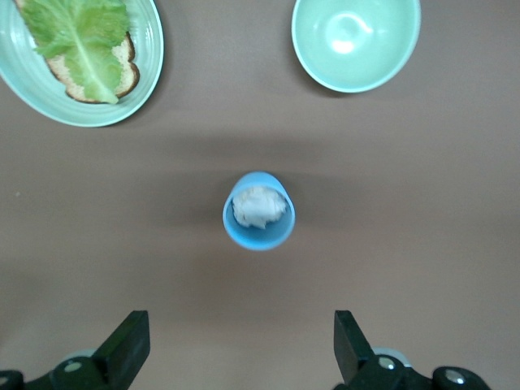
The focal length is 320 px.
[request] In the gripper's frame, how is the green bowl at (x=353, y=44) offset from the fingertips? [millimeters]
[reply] Right: 119 millimetres, up: 228 millimetres and forward: 233 millimetres.
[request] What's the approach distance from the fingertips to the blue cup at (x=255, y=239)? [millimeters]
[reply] 211 millimetres.
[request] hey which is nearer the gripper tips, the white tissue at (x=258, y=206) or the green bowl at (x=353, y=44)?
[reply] The white tissue.
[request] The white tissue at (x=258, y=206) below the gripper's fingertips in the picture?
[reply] No.
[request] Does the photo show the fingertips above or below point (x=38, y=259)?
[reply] Below.
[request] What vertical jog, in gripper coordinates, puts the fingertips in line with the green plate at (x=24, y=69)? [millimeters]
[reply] Up: 198 millimetres.
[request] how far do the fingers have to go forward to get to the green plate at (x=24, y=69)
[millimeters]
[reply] 228 millimetres.
